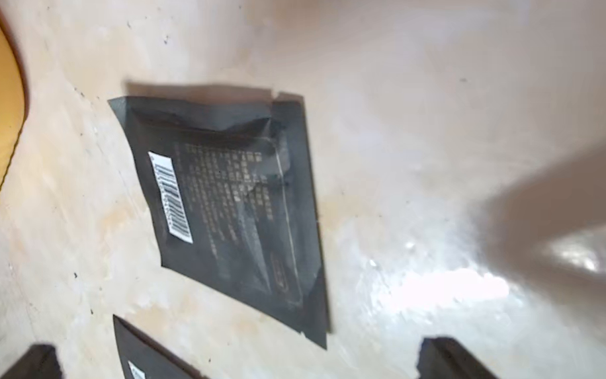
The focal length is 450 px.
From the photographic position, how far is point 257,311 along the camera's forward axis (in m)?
0.18

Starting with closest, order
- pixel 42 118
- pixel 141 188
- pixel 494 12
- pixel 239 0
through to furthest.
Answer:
pixel 494 12 → pixel 239 0 → pixel 141 188 → pixel 42 118

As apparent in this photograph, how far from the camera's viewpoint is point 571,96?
95mm

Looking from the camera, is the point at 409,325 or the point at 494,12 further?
the point at 409,325

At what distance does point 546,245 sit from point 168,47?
12.4cm

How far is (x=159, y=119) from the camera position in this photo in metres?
0.16

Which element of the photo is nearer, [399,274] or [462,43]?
[462,43]

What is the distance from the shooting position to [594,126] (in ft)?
0.31

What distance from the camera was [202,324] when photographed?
0.21 m

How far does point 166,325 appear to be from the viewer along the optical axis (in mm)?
229

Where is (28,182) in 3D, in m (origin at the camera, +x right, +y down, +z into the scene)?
(-0.183, -0.004, 0.274)

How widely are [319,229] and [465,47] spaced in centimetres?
6.8

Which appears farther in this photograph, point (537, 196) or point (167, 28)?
point (167, 28)

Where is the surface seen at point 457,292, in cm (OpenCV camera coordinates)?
(3.8, 2.3, 12.7)

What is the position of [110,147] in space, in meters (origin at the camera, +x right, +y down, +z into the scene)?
(-0.091, -0.018, 0.198)

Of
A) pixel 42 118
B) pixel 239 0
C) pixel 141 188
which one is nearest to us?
pixel 239 0

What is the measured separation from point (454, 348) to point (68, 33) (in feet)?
0.61

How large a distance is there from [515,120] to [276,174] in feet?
0.22

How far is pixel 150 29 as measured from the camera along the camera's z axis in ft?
0.50

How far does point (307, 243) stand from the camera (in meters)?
0.15

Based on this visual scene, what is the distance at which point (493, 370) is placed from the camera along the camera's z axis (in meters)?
0.13

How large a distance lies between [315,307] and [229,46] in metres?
0.09

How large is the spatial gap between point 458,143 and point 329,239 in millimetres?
51
